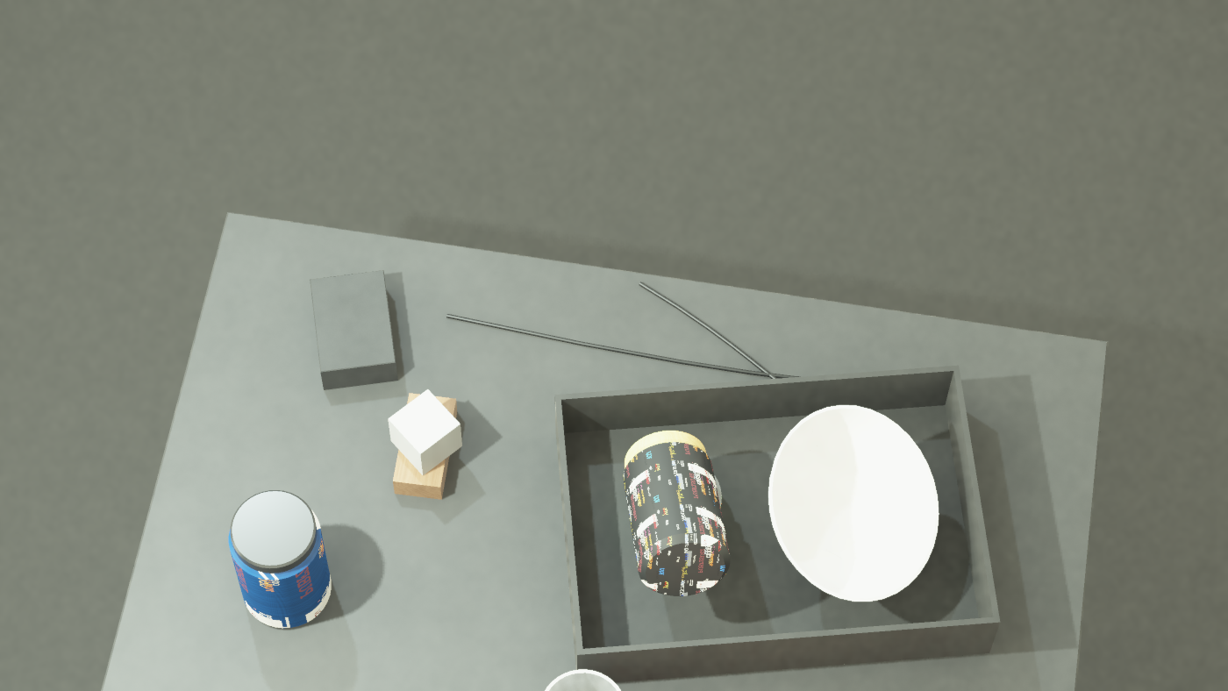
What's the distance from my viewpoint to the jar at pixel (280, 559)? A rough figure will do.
approximately 2.5 m

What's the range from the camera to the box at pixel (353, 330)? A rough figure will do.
approximately 2.7 m

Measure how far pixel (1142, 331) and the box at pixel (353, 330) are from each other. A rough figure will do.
approximately 1.2 m

